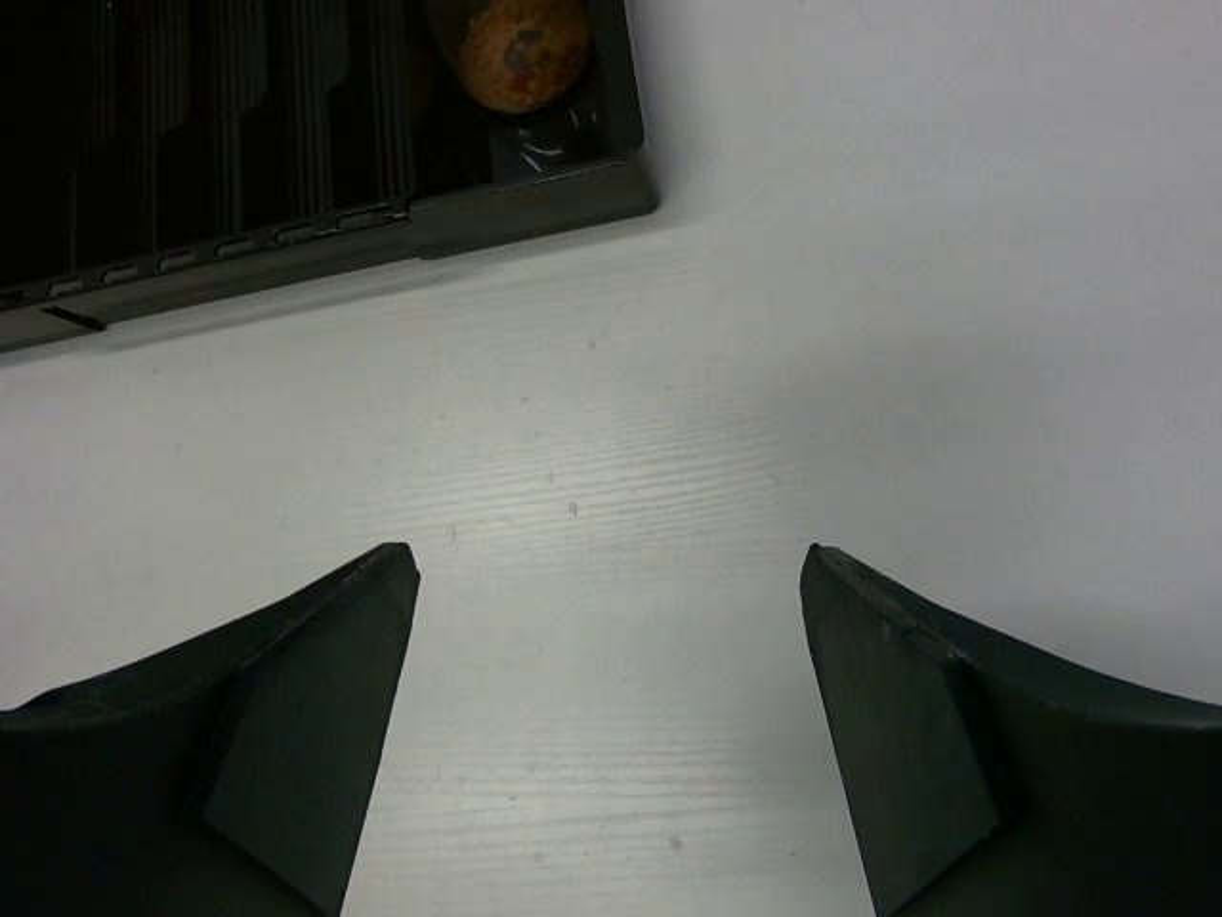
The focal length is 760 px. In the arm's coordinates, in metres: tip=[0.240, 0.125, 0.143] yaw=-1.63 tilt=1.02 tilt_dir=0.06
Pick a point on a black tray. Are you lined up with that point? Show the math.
Black tray: pixel (210, 148)
Going straight down, the gripper lands at: (687, 564)
Offset right in the image ~ -0.221 m
Offset up in the image ~ 0.198 m
Image right, in the arm's axes = (cos(yaw), sin(yaw)) = (cos(-1.63), sin(-1.63)) = (-0.059, -0.998)
Image up, in the arm's axes = (-sin(yaw), cos(yaw)) = (0.998, -0.059)
Move = offset right * image right + offset up * image up = -0.221 * (-0.059, -0.998) + 0.198 * (0.998, -0.059) = (0.211, 0.209) m
Goal = tip + move = (0.240, 0.125) + (0.211, 0.209) = (0.451, 0.334) m
Length of the move = sqrt(0.211**2 + 0.209**2) = 0.297 m
Lined up (within 0.02 m)? 0.297 >= 0.02, so no
